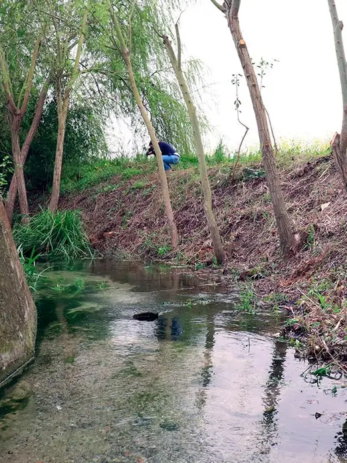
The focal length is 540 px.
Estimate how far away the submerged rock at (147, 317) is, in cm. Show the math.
Edges: (132, 316), (159, 316)
Actual size ≈ 32.3 cm
Apparent size = 159 - 132 = 27 px
Distance from the camera = focal length · actual size / apparent size = 540 · 32.3 / 27 = 646.0 cm
